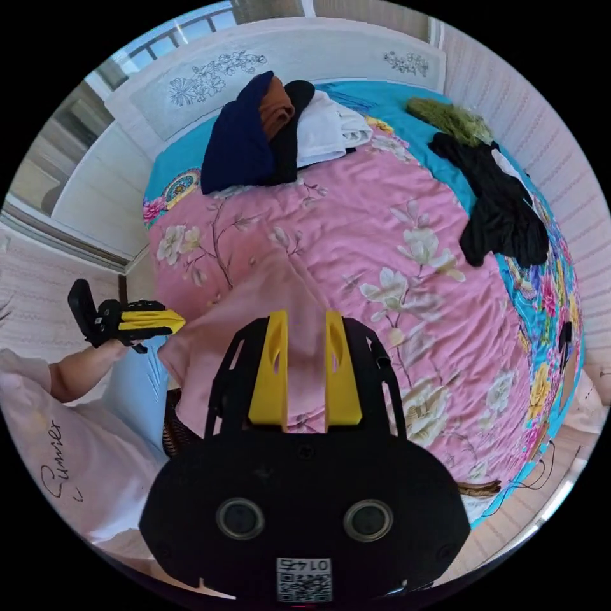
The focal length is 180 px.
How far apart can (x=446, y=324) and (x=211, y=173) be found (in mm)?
564

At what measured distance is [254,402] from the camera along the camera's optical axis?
63 millimetres

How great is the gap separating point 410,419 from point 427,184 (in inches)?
19.55

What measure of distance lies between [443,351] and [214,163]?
23.25 inches

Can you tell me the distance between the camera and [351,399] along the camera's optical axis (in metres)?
0.07

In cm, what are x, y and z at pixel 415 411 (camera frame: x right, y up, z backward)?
(19.6, -17.9, -25.6)

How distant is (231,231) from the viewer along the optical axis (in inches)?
12.52

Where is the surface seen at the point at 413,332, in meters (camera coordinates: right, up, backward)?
(0.185, -0.036, -0.276)

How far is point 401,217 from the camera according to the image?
286 mm

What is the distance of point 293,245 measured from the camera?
305 mm

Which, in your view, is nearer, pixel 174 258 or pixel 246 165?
pixel 246 165

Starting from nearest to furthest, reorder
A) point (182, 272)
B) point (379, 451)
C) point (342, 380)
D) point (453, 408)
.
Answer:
1. point (379, 451)
2. point (342, 380)
3. point (453, 408)
4. point (182, 272)

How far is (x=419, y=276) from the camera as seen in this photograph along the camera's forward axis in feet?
0.92

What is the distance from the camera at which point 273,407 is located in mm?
62

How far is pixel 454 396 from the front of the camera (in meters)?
0.24

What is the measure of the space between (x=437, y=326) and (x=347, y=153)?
1.397 feet

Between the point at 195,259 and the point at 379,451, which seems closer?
the point at 379,451

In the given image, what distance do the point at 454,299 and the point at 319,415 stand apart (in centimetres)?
31.6

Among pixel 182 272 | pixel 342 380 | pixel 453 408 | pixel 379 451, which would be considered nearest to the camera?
pixel 379 451

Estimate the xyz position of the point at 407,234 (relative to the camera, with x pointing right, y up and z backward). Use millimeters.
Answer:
(188, 143, -283)

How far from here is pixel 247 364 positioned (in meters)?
0.08

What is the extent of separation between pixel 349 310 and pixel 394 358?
0.11 metres

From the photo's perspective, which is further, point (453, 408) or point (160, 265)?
point (160, 265)
